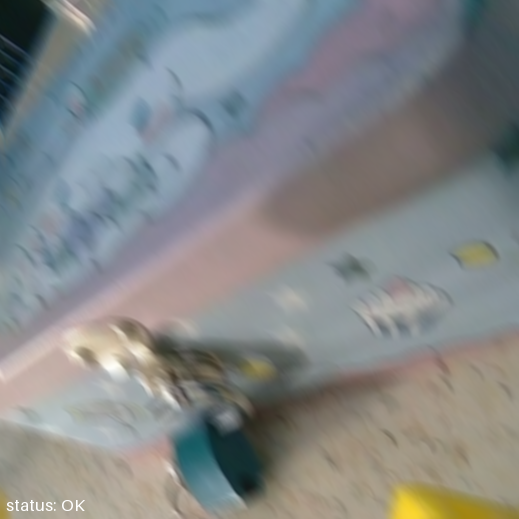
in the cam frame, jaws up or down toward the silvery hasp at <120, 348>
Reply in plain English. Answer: To be aimed dead at the silvery hasp at <120, 348>, I should move in my camera view up.
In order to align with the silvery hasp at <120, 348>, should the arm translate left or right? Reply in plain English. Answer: The silvery hasp at <120, 348> is positioned to the gripper's left.
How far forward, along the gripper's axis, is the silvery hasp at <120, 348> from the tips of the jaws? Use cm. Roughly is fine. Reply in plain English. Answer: Depth-wise, along the approach, the silvery hasp at <120, 348> lies in front of the fingers by 3 cm.
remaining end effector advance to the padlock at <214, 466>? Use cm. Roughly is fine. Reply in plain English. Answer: Depth-wise, along the approach, the padlock at <214, 466> lies in front of the fingers by 4 cm.
